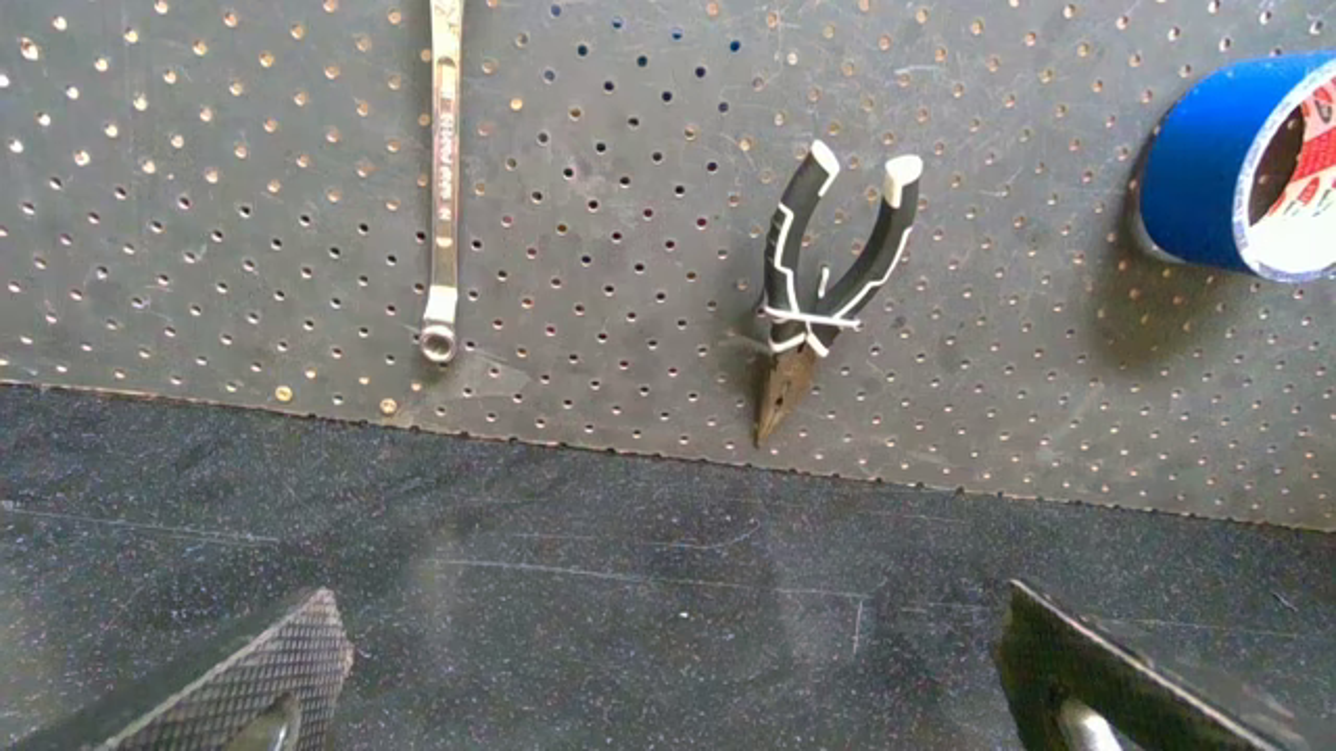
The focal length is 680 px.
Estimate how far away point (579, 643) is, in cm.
26.5
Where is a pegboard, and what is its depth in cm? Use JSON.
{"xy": [1065, 368], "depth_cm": 36.8}
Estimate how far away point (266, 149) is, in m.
0.30
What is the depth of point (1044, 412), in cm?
37.9
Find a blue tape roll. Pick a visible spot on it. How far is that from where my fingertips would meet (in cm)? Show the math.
Where the fingertips would meet: at (655, 627), depth ≈ 9.6 cm
Blue tape roll: at (1222, 124), depth ≈ 29.3 cm
Forward = object depth − fingertip depth = 29.3 − 9.6 = 19.7 cm
Right of the fingertips ≈ 24.8 cm
Down from the fingertips ≈ -14.6 cm
Total distance = √(forward² + right² + down²) = √(19.7² + 24.8² + (-14.6)²) = 34.9 cm
